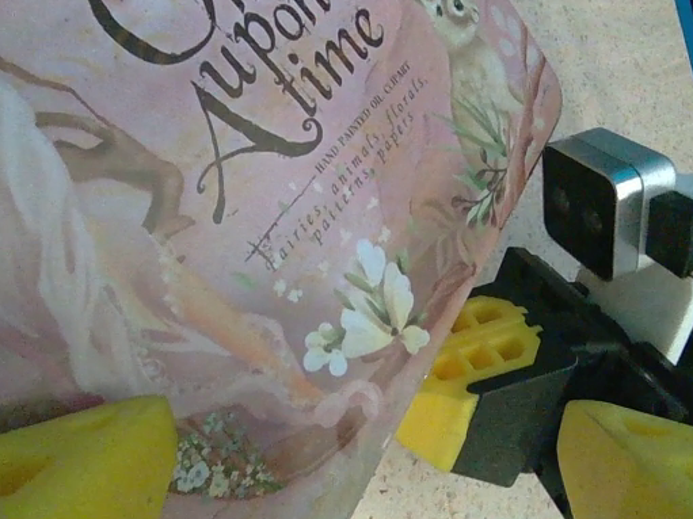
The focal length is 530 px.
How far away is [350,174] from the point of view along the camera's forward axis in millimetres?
133

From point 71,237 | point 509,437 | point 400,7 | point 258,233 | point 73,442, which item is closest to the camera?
point 73,442

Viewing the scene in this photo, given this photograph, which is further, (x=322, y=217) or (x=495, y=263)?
(x=495, y=263)

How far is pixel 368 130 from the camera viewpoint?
0.136 meters

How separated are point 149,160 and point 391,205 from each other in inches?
2.47

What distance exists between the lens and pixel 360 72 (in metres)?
0.135

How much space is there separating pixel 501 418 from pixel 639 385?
49 mm

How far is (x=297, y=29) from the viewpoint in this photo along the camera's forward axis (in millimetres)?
124

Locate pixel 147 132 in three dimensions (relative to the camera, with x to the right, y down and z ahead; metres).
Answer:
(-0.039, -0.025, 0.103)

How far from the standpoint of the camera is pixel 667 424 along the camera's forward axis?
0.257ft

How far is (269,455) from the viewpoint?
0.118 m

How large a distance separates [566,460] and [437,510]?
18.0cm

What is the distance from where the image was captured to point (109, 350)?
0.326 feet

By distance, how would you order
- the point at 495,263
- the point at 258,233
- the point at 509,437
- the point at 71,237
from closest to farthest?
the point at 71,237, the point at 258,233, the point at 509,437, the point at 495,263

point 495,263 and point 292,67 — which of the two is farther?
point 495,263

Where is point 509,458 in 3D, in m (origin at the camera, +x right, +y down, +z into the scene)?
(0.057, 0.070, 0.187)

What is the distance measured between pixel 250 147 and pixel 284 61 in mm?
23

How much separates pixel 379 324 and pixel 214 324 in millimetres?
43

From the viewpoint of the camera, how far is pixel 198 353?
109mm

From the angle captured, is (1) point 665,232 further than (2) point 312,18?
Yes

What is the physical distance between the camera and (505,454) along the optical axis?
7.27 inches

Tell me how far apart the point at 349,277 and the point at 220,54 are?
5.9cm

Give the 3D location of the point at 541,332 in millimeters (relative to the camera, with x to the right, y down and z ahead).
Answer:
(68, 26, 184)
